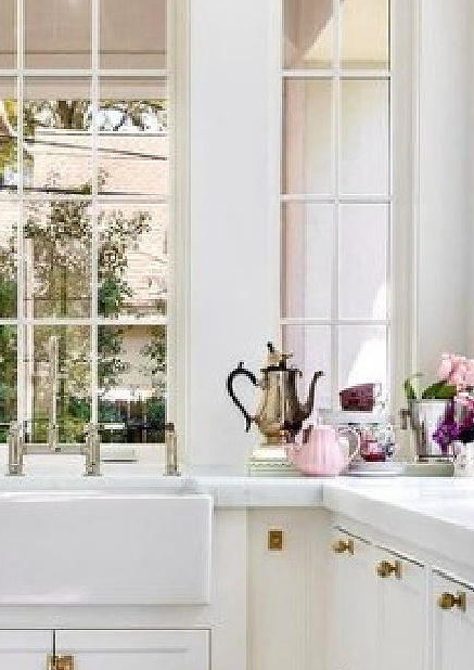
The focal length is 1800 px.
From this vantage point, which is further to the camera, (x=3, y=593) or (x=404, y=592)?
(x=3, y=593)

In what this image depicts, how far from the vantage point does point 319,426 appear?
442cm

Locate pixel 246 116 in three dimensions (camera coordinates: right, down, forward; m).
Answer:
(0.03, -0.57, 4.70)

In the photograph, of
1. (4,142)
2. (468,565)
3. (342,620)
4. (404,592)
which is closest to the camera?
(468,565)

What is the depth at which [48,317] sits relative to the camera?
482 centimetres

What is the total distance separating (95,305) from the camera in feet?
15.8

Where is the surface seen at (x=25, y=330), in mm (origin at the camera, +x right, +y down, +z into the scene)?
(-567, -12, 4806)

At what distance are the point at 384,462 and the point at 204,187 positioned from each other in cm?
85

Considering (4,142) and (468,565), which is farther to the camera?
(4,142)

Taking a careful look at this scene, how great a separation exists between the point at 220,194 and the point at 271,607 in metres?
1.09

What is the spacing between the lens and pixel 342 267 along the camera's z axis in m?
4.85

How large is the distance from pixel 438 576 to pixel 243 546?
1.23 meters

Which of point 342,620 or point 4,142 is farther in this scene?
point 4,142

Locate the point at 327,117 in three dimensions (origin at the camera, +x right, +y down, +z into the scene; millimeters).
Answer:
(243, -584, 4827)

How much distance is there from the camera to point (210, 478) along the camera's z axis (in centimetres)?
432

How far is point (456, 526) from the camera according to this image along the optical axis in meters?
2.83

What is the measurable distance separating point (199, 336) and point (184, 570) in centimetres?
74

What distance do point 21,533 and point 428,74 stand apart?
64.2 inches

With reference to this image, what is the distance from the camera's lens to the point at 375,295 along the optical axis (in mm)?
4854

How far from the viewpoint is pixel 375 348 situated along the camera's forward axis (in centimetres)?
486

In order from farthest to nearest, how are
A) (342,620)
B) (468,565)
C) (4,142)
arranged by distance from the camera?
(4,142)
(342,620)
(468,565)

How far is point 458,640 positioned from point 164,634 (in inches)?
56.4

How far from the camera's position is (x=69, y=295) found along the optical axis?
4827 mm
